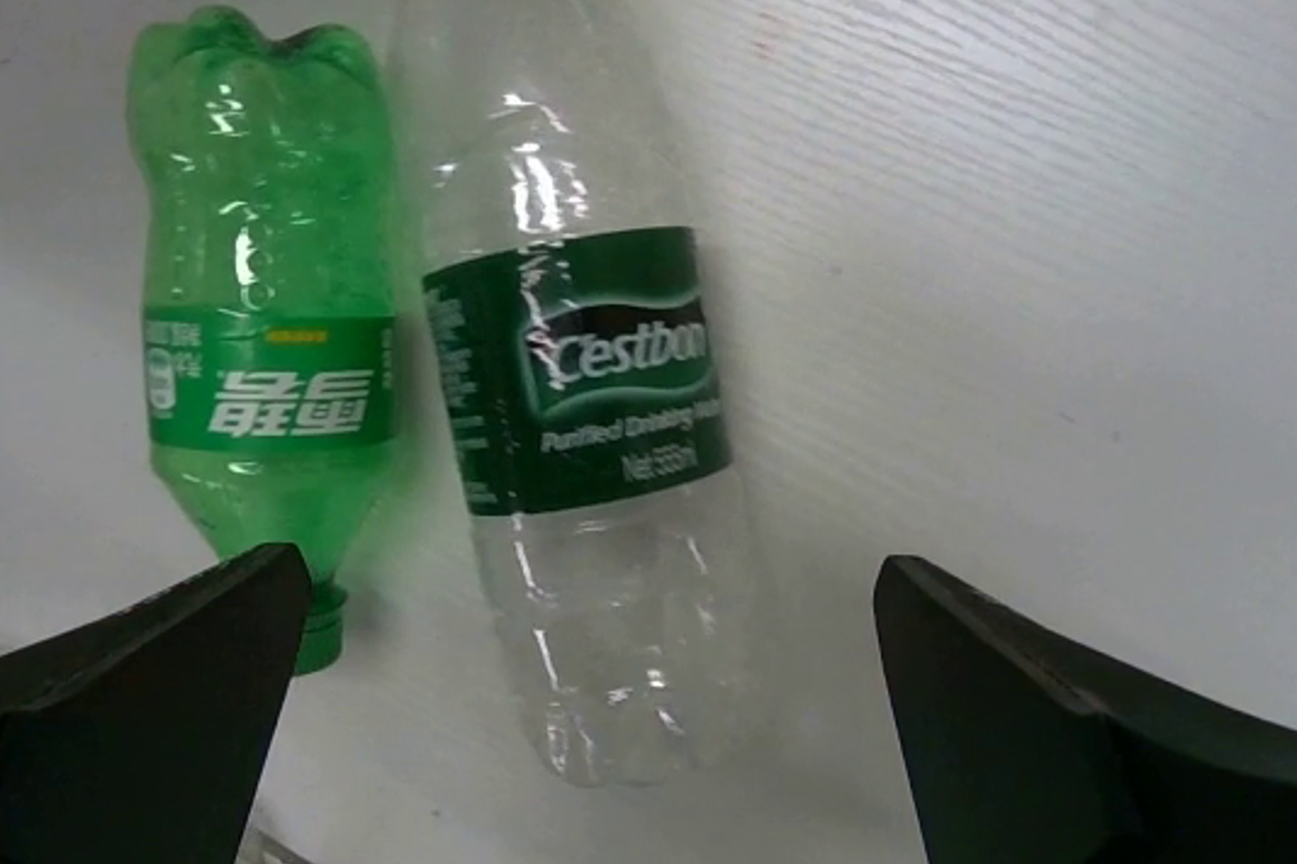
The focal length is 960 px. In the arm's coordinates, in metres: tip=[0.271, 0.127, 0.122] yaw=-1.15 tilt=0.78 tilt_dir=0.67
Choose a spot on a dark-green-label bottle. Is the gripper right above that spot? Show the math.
Dark-green-label bottle: at (582, 436)
Where the gripper would land: (658, 518)
Error right in the image ~ -0.015 m
Error up in the image ~ 0.018 m
Image right, in the arm's axes = (cos(yaw), sin(yaw)) = (cos(-1.15), sin(-1.15)) = (0.408, -0.913)
Image up, in the arm's axes = (-sin(yaw), cos(yaw)) = (0.913, 0.408)
Move = error right * image right + error up * image up = -0.015 * (0.408, -0.913) + 0.018 * (0.913, 0.408) = (0.010, 0.021) m
Goal = tip + move = (0.271, 0.127) + (0.010, 0.021) = (0.281, 0.148) m
Distance to move = sqrt(0.010**2 + 0.021**2) = 0.023 m
Lined up (within 0.02 m)? 0.023 >= 0.02, so no
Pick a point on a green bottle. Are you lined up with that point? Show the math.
Green bottle: at (261, 395)
Where the gripper would land: (658, 518)
Error right in the image ~ -0.092 m
Error up in the image ~ 0.025 m
Image right, in the arm's axes = (cos(yaw), sin(yaw)) = (cos(-1.15), sin(-1.15)) = (0.408, -0.913)
Image up, in the arm's axes = (-sin(yaw), cos(yaw)) = (0.913, 0.408)
Move = error right * image right + error up * image up = -0.092 * (0.408, -0.913) + 0.025 * (0.913, 0.408) = (-0.015, 0.094) m
Goal = tip + move = (0.271, 0.127) + (-0.015, 0.094) = (0.256, 0.221) m
Distance to move = sqrt((-0.015)**2 + 0.094**2) = 0.095 m
Lined up (within 0.02 m)? 0.095 >= 0.02, so no
